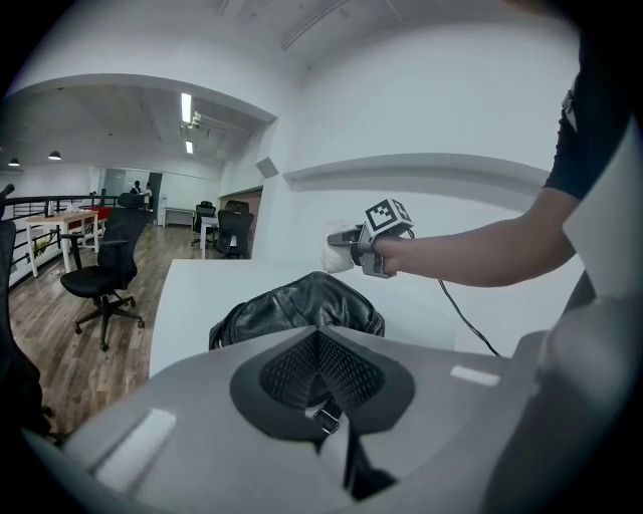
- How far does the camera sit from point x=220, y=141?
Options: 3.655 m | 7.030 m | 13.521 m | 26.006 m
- 3.655 m
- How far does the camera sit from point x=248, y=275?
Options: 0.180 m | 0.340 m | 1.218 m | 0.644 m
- 0.644 m
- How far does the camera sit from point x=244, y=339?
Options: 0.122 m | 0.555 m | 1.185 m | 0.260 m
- 0.260 m
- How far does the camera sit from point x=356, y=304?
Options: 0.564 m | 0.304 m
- 0.304 m
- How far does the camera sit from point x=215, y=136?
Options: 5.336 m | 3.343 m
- 3.343 m
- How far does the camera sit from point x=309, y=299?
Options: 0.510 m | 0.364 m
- 0.364 m
